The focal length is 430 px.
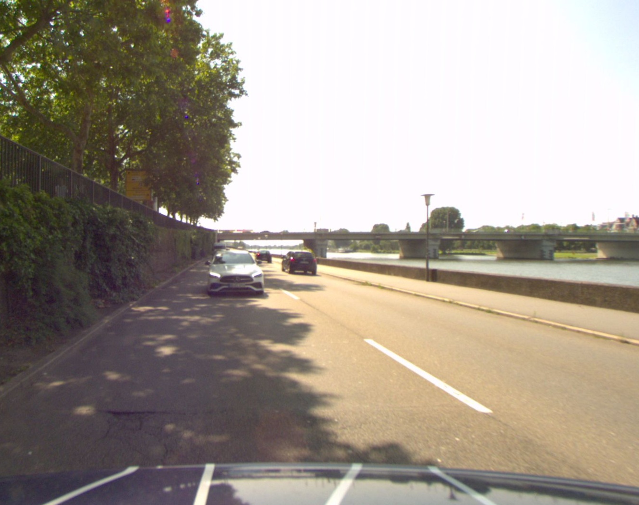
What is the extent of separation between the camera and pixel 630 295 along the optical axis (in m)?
12.6

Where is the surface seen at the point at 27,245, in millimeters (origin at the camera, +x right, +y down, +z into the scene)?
(-4925, -120, 6404)

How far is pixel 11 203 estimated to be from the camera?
19.8 feet

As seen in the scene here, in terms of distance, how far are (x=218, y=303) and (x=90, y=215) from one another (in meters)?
4.69

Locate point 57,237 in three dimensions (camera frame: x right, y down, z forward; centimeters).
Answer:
(-536, -29, 790)

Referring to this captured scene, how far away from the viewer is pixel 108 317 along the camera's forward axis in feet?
29.7

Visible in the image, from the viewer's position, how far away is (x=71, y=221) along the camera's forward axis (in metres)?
9.11

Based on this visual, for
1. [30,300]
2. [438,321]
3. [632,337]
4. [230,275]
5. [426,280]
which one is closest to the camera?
[30,300]

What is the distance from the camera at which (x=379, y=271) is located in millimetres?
27148

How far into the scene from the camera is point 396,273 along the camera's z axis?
2482 cm

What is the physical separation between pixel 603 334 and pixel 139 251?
1277 cm

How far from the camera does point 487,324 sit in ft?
38.1

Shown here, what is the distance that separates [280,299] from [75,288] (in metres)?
7.60

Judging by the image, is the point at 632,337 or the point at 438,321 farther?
the point at 438,321

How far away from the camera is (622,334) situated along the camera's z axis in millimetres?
10418

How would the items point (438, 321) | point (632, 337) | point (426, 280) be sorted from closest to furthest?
point (632, 337) → point (438, 321) → point (426, 280)

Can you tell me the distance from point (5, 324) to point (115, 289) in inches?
214

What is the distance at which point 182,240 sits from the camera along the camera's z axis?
37.6 metres

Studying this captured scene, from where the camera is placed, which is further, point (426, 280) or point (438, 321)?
point (426, 280)

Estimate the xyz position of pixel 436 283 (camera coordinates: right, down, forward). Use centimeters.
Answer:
(470, 133, 2074)

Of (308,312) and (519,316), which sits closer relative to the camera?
(308,312)

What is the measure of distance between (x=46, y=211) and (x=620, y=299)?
13.2 metres

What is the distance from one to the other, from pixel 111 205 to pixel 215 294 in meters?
4.86
